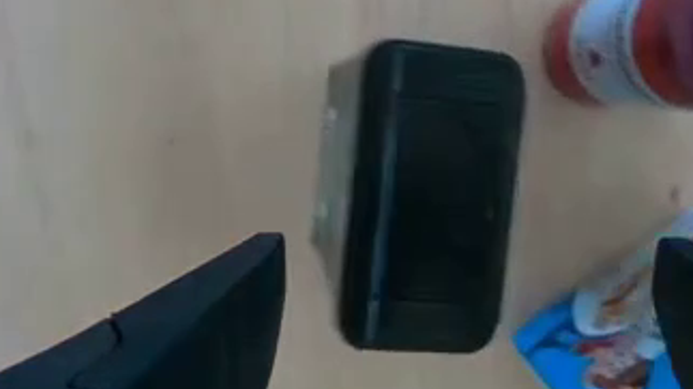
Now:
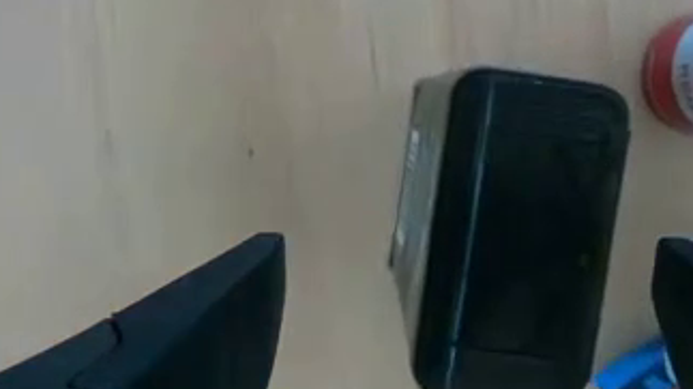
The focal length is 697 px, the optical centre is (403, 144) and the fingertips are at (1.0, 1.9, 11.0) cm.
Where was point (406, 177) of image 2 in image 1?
[325, 153]
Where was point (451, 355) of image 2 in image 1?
[372, 309]
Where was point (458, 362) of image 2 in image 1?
[380, 315]
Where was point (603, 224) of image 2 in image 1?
[505, 179]
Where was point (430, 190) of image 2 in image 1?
[347, 156]
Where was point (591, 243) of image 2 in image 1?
[494, 197]
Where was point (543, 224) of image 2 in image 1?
[452, 181]
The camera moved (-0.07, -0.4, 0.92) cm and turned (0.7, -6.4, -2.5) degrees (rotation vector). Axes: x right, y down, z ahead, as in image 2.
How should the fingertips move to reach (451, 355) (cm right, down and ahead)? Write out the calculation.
Same point in image 1: (372, 309)
Lens distortion: small
With the camera's turn undone = (372, 309) rotated by (-0.7, 6.4, 2.5) degrees = (443, 318)
Parallax in y = 318 − 355 = -37 px
Pixels from centre = 318 − 144 = 174 px
Depth = (focal length × move down − pixels from centre × move ahead) / parallax = (697 × (-0.4) − 174 × 0.92) / (-37) = (-278.8 − 160.08) / (-37) = -438.88 / (-37) = 11.9 cm
Right of the camera = (x − centre x) × depth / focal length = (451 − 403) × 11.9 / 697 = 0.8 cm
Down from the camera = (y − centre y) × depth / focal length = (355 − 144) × 11.9 / 697 = 3.6 cm
From the fingertips = (right, down, depth) − fingertips = (0.8, 3.6, 11.9) − (1.0, 1.9, 11.0) = (-0.2, 1.7, 0.9) cm
Between the fingers? no
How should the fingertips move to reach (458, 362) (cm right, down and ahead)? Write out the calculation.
Same point in image 1: (380, 315)
Lens distortion: small
With the camera's turn undone = (380, 315) rotated by (-0.7, 6.4, 2.5) degrees = (450, 325)
Parallax in y = 325 − 362 = -37 px
Pixels from centre = 325 − 144 = 181 px
Depth = (focal length × move down − pixels from centre × move ahead) / parallax = (697 × (-0.4) − 181 × 0.92) / (-37) = (-278.8 − 166.52) / (-37) = -445.32 / (-37) = 12.0 cm
Right of the camera = (x − centre x) × depth / focal length = (458 − 403) × 12.0 / 697 = 0.9 cm
Down from the camera = (y − centre y) × depth / focal length = (362 − 144) × 12.0 / 697 = 3.8 cm
From the fingertips = (right, down, depth) − fingertips = (0.9, 3.8, 12.0) − (1.0, 1.9, 11.0) = (-0.1, 1.9, 1.0) cm
Between the fingers? no
